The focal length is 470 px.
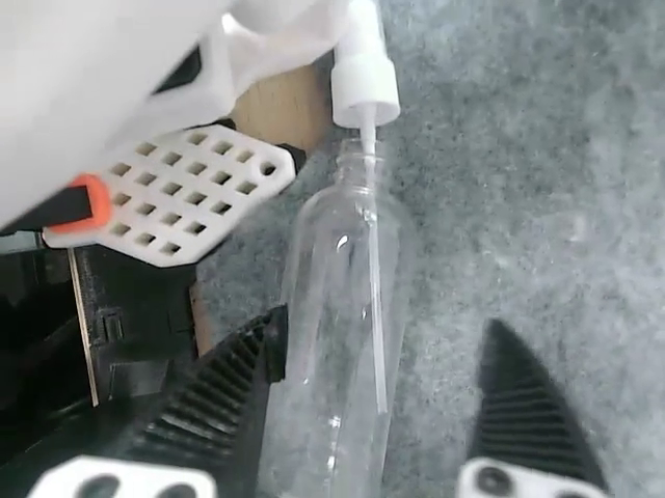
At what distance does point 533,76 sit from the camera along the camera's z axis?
17.5 cm

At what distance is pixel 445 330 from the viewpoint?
6.94 inches

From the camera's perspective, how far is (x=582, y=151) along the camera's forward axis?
0.176m

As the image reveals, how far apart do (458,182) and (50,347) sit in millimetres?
165

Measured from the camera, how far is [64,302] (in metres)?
0.176

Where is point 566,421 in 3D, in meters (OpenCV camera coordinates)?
(0.043, 0.033, 0.090)

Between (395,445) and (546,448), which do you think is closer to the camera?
(546,448)

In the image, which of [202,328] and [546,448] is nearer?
[546,448]

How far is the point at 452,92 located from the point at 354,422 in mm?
126

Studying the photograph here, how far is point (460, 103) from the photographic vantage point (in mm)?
175

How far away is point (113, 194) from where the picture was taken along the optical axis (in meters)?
0.158

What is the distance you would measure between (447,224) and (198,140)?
9.4 cm

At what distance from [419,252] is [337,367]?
0.052 m

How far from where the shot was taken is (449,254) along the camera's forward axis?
0.176 metres

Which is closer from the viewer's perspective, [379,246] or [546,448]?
[546,448]

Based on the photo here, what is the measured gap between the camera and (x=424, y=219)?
0.576 feet

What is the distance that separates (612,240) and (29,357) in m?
0.222

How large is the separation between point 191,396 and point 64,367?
0.361 feet

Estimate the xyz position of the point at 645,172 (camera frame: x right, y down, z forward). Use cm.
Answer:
(11.4, -2.9, 17.6)

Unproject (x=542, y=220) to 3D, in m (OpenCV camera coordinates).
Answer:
(0.075, -0.011, 0.176)

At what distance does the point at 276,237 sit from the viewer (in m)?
0.174
